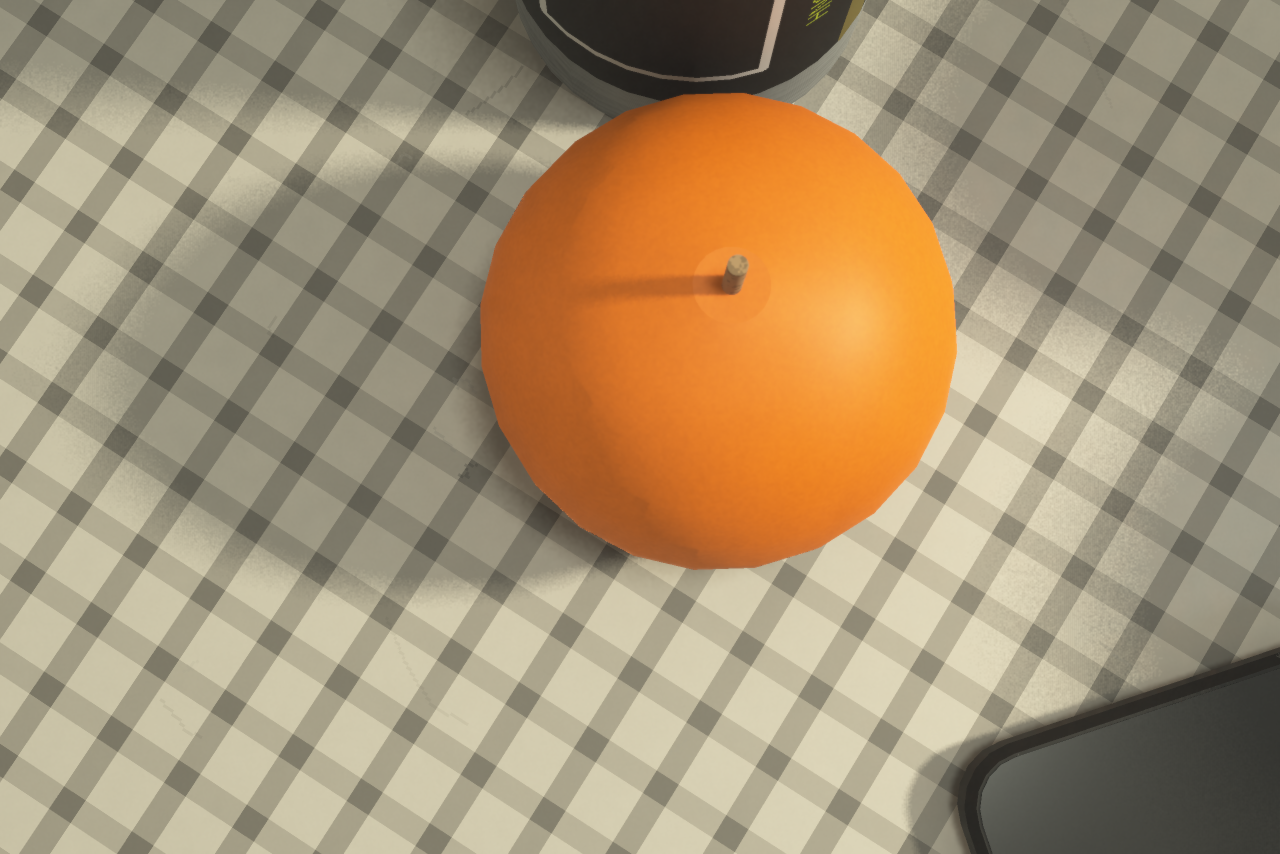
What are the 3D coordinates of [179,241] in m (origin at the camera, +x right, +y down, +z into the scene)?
(-0.075, -0.030, 0.245)

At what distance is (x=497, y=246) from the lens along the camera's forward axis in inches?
8.14

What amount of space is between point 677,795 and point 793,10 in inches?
4.69

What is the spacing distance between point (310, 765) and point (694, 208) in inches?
4.35

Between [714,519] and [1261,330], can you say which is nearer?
[714,519]

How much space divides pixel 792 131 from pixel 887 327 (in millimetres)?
29

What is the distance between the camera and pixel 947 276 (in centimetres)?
20.0

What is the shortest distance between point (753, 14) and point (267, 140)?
9.0 centimetres

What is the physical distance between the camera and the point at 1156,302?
0.804 feet

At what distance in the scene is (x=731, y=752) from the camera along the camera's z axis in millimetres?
235

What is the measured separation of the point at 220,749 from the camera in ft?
0.769

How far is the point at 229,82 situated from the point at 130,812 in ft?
0.389

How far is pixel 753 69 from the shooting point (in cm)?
22.2

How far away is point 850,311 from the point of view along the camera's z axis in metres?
0.184

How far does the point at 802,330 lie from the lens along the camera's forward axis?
183 mm

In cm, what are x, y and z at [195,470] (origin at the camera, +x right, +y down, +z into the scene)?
(-7.1, 0.7, 24.0)

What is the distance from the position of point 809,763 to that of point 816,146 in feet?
0.323

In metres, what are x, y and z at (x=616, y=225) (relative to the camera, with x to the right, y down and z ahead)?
(-0.003, -0.025, 0.186)

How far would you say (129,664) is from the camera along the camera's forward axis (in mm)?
236

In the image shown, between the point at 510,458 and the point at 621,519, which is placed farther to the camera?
the point at 510,458
